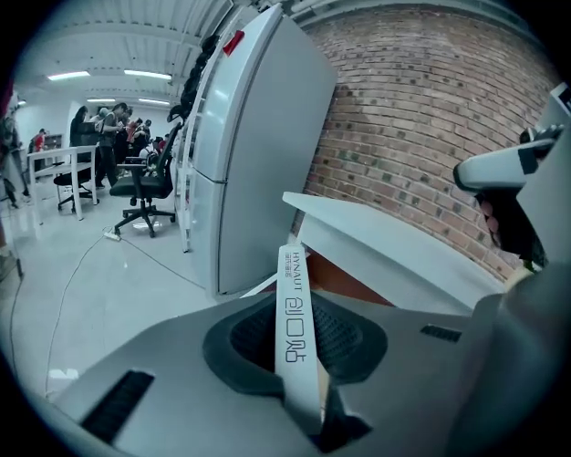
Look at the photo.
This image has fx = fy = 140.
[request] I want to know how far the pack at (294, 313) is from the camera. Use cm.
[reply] 8.2 cm
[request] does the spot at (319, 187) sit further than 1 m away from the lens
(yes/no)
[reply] no
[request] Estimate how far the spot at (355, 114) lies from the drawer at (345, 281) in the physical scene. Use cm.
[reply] 87.4 cm
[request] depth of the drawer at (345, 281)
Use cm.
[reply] 27.5 cm
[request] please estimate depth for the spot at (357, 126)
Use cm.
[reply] 60.5 cm
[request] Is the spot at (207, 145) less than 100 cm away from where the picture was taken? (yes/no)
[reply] yes
